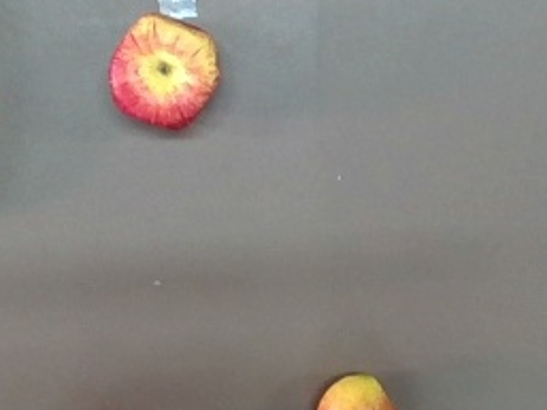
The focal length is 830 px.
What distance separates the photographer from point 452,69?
0.569m

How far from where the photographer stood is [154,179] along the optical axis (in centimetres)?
56.5

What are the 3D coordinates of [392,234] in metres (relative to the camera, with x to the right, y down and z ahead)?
(0.083, 0.022, 0.583)

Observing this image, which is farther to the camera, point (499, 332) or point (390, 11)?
point (499, 332)

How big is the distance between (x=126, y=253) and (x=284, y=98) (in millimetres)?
151

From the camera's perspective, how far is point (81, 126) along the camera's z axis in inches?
21.88

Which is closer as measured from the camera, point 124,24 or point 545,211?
point 124,24

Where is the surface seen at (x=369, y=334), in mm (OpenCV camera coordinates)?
(69, 94, 592)

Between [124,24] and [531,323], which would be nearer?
[124,24]

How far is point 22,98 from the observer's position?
550 millimetres

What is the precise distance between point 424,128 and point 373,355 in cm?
16.5

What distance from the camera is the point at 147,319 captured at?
57.8cm

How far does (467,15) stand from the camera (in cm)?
56.4

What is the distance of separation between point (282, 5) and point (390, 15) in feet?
0.236

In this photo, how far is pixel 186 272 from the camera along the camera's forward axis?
57.5 centimetres

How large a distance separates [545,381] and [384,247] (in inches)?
6.38

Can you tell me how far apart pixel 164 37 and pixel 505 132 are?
23.9 centimetres

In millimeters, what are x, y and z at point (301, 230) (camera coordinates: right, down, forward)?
(19, 19, 578)

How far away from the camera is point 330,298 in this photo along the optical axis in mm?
587

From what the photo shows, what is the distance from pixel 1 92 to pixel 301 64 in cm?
19.8

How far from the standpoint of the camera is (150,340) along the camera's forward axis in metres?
0.580
